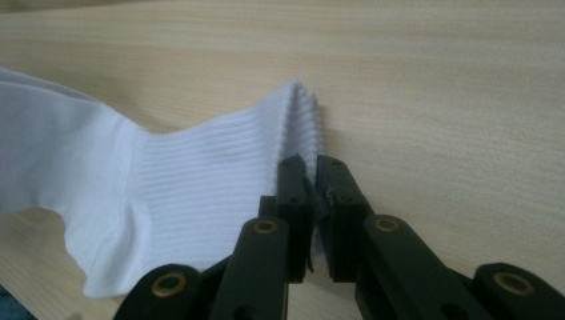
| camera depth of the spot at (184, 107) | 7.0 in |
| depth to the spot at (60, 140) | 6.8 in |
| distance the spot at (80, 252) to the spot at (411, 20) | 8.8 in |
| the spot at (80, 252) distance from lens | 7.0 in |
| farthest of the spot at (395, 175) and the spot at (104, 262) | the spot at (104, 262) |
